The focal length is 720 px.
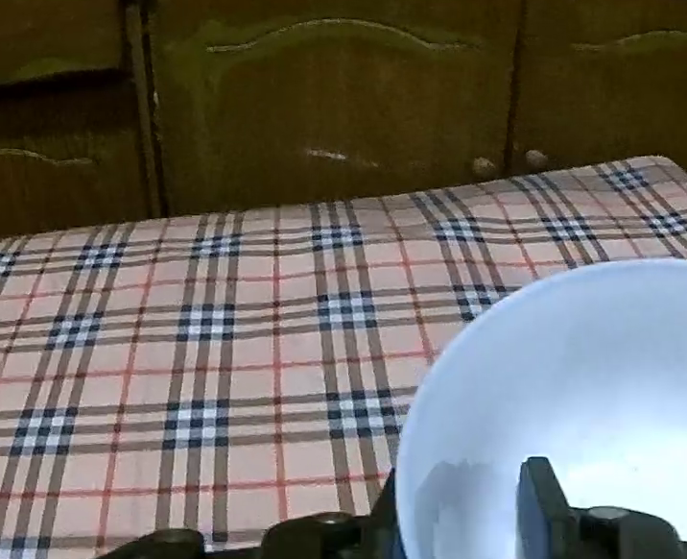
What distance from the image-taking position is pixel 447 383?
0.467 ft

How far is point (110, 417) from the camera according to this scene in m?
0.410

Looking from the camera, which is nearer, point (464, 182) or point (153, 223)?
point (153, 223)

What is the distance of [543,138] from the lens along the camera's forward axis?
2.398 ft

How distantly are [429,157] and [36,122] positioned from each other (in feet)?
1.382

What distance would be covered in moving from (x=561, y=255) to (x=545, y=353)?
421 millimetres

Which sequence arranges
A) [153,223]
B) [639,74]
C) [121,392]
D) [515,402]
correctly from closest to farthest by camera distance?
1. [515,402]
2. [121,392]
3. [153,223]
4. [639,74]

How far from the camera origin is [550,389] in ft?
0.528

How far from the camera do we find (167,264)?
55.1 centimetres

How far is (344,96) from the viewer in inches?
27.68

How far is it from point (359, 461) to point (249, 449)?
6.2cm

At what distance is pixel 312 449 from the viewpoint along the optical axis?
1.273 ft

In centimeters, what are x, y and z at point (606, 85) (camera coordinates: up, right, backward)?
(21.0, 27.2, -70.1)

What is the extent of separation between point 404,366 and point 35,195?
503 mm

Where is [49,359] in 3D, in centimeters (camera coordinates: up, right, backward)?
(-5.1, -20.2, -45.7)

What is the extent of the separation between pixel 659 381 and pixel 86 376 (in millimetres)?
372

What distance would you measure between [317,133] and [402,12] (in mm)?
149

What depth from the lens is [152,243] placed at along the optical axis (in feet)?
1.919

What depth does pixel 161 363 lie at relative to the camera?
1.480 feet

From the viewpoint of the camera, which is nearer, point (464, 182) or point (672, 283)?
point (672, 283)

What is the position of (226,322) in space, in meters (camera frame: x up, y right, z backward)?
(-0.029, -0.081, -0.489)

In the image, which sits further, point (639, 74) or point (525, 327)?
point (639, 74)

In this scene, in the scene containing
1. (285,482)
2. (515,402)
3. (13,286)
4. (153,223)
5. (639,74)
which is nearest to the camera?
(515,402)
